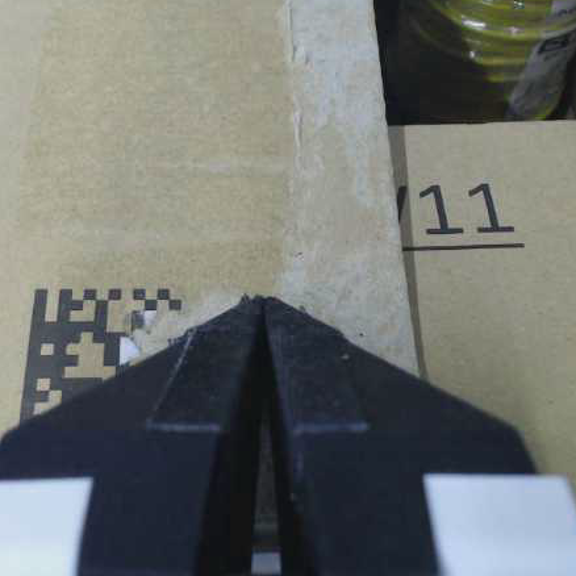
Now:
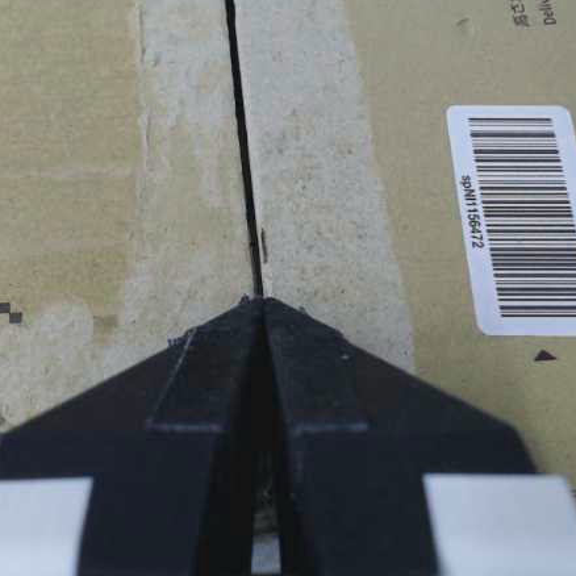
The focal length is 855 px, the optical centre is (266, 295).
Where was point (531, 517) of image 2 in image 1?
on the gripper
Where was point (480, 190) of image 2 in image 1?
moved
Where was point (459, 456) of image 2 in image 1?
on the gripper
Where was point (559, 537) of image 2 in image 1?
on the gripper
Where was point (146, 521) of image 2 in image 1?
on the gripper
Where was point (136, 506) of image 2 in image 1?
on the gripper
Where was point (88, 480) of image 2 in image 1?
on the gripper
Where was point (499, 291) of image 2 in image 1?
moved
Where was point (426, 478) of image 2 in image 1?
on the gripper
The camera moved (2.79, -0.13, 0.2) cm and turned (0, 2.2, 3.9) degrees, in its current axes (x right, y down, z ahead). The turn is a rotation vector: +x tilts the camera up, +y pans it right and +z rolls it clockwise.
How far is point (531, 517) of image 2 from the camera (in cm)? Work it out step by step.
In image 1: it moves with the camera, so can't triangulate
Depth ≈ 7.9 cm
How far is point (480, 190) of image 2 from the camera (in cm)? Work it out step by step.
In image 1: it moved, so can't triangulate
Depth ≈ 19.6 cm
